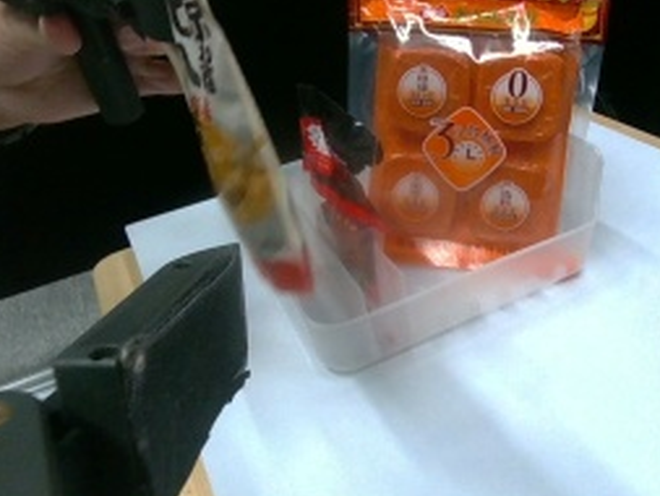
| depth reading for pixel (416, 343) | 0.377 metres |
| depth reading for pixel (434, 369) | 0.362 metres |
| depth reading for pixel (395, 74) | 0.413 metres |
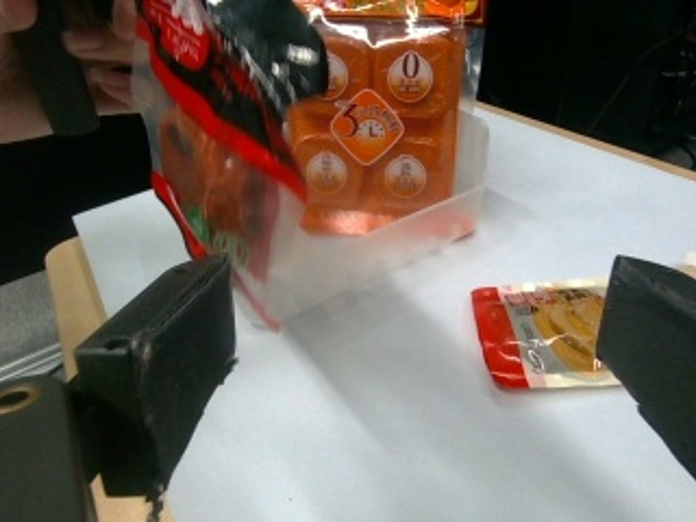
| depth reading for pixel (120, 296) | 0.406 metres |
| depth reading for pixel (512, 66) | 1.428 metres |
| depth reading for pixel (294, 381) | 0.309 metres |
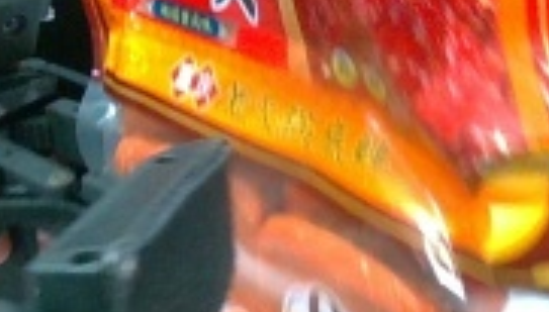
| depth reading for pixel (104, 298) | 0.066 metres |
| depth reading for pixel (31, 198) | 0.219 metres |
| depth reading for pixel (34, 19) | 0.257 metres |
